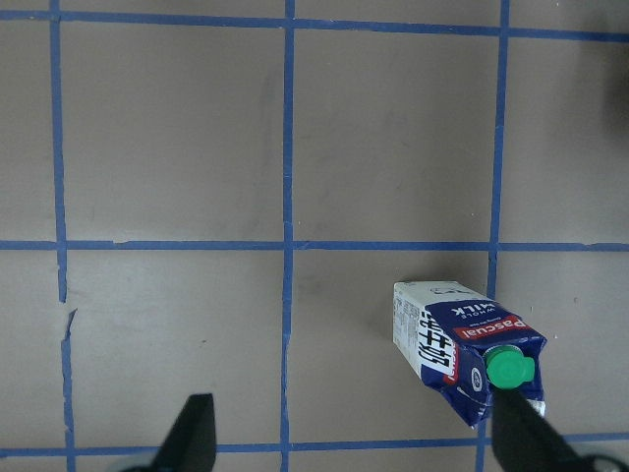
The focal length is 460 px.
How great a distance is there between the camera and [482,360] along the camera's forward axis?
34.0cm

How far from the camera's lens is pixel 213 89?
487 mm

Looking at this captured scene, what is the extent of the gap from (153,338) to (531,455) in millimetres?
464

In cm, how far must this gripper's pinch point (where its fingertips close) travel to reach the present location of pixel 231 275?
36.6

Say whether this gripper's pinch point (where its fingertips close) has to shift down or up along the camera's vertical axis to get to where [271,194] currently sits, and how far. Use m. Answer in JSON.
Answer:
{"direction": "up", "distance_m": 0.104}

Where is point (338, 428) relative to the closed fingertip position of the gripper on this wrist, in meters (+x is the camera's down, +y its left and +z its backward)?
(0.169, -0.014, -0.378)

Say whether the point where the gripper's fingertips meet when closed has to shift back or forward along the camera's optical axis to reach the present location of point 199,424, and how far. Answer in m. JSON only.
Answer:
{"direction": "back", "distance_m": 0.033}

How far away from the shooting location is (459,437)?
551 millimetres

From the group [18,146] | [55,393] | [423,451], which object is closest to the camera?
[18,146]

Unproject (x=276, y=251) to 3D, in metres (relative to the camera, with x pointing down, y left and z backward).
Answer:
(0.017, 0.045, -0.510)

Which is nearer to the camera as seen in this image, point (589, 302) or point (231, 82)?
point (231, 82)

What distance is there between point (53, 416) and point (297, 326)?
293 mm

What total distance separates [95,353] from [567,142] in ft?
1.913

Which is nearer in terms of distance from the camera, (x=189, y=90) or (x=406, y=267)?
(x=189, y=90)

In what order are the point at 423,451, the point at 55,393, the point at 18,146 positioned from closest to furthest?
the point at 18,146
the point at 55,393
the point at 423,451

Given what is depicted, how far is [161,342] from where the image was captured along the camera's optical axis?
0.513 m

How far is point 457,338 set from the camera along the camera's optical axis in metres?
0.359

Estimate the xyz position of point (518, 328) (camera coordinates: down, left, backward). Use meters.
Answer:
(0.073, -0.158, -0.358)

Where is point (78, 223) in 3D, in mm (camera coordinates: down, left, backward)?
(-13, 257, -492)

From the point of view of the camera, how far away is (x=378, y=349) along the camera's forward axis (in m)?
0.532

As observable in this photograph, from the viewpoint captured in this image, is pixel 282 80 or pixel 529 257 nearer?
pixel 282 80

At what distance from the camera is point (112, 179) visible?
0.490m

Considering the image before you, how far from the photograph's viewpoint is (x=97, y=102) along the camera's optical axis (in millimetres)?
480

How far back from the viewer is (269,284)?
0.514 metres

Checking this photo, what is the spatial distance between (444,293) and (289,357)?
193 mm

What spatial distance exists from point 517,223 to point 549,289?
0.293ft

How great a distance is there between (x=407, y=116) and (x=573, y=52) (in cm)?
20.1
